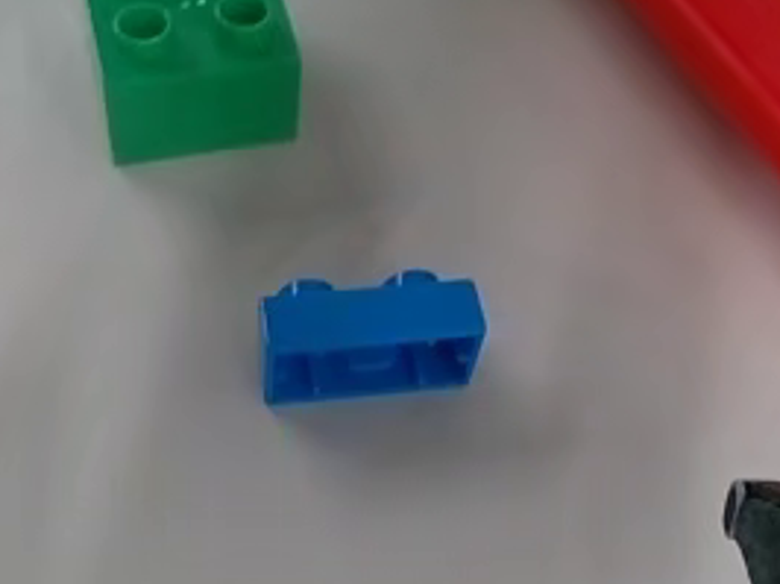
Would a 0.007 m slot accommodate the small blue block widthwise?
no
Before I go further, how long is the small blue block? No need to be exact.
0.03 m
